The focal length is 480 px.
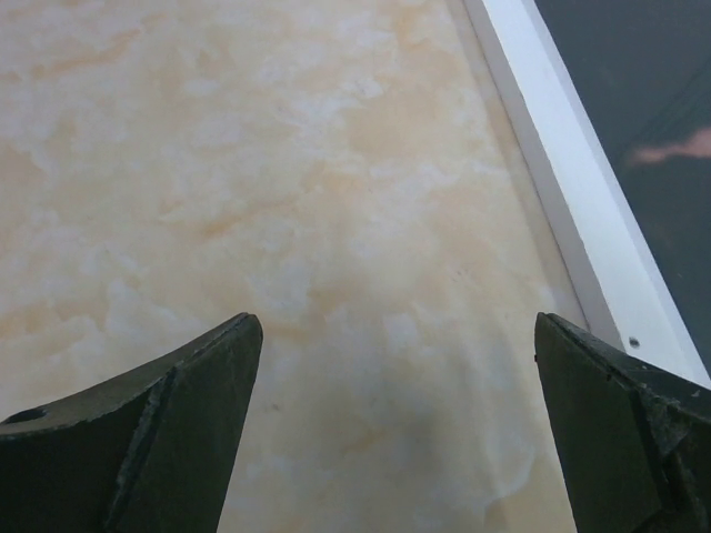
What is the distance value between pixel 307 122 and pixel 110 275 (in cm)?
11.1

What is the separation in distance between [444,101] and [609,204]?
95 mm

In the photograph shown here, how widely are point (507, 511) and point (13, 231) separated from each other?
0.754 ft

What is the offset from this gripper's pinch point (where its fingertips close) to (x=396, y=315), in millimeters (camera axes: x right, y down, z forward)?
(3, 0, 41)

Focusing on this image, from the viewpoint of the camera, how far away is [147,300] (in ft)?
0.66

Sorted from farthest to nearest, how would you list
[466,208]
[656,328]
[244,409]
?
1. [466,208]
2. [656,328]
3. [244,409]

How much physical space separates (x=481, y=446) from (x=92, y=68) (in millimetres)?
265

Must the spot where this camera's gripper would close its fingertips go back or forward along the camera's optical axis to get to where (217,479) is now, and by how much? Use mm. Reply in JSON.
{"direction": "back", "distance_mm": 30}

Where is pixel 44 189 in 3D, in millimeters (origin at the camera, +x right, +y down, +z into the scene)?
(-140, -35, 228)

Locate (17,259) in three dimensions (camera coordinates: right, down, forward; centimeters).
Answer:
(-14.2, -0.3, 21.3)

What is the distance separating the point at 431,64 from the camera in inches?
9.73

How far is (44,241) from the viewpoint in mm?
216

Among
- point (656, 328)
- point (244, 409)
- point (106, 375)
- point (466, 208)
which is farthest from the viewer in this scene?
point (466, 208)

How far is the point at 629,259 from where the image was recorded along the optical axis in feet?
0.58

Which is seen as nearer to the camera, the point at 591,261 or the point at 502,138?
the point at 591,261

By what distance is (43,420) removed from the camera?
7.4 cm

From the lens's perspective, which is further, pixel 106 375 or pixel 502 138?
pixel 502 138

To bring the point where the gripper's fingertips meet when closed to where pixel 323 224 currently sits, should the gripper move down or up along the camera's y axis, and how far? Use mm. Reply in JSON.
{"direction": "up", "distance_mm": 37}

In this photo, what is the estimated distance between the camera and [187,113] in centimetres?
24.3

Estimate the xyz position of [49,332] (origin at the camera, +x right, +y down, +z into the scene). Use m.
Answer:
(-0.119, 0.026, 0.197)

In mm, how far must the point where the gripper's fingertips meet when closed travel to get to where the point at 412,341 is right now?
38

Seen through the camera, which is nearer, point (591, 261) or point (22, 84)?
point (591, 261)

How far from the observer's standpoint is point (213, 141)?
0.768 feet

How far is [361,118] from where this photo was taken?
0.768 feet

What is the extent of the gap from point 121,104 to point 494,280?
0.660ft

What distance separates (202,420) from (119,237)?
0.438ft

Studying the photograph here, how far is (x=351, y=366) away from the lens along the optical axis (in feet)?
0.60
